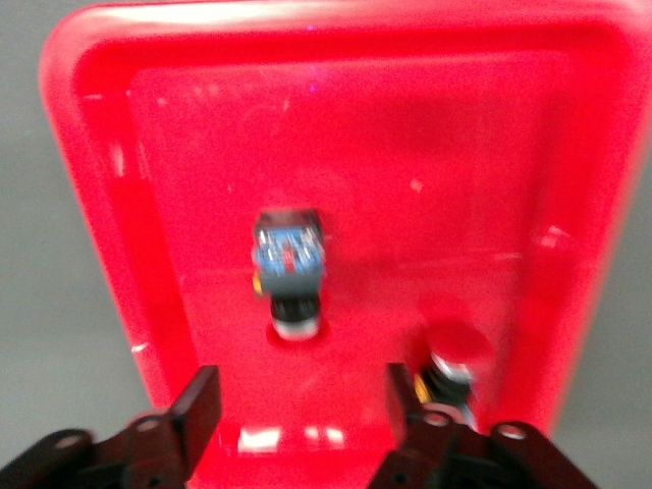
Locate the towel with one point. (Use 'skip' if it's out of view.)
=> skip
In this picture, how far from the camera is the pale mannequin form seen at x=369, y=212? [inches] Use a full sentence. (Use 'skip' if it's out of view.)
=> skip
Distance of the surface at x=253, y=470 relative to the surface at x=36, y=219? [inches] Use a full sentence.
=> In the real scene, the surface at x=36, y=219 and the surface at x=253, y=470 are separated by 9.4 inches, point to point.
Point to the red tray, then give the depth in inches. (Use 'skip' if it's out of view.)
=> x=408, y=153, 8.3 inches
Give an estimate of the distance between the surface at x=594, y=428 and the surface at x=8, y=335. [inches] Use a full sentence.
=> The estimated distance from the surface at x=8, y=335 to the surface at x=594, y=428 is 17.5 inches.
